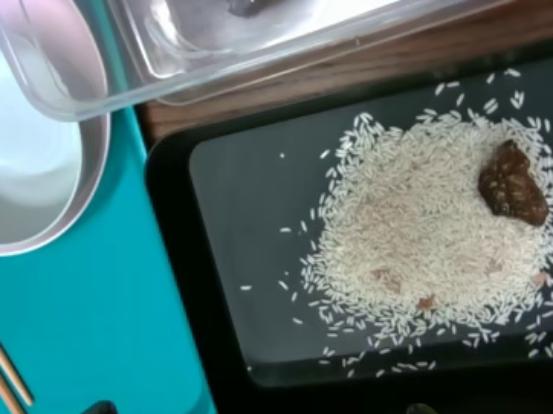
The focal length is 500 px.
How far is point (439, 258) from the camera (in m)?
0.280
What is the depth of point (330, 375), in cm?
32.0
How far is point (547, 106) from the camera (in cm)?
24.6
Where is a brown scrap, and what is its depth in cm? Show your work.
Pixel: (512, 181)
Edges: (494, 152), (522, 220)
Apparent size = √((522 - 494)² + (220 - 152)²) = 74 px
True size ≈ 3.8 cm
Depth = focal length · true size / apparent size = 500 · 3.8 / 74 = 25.7 cm
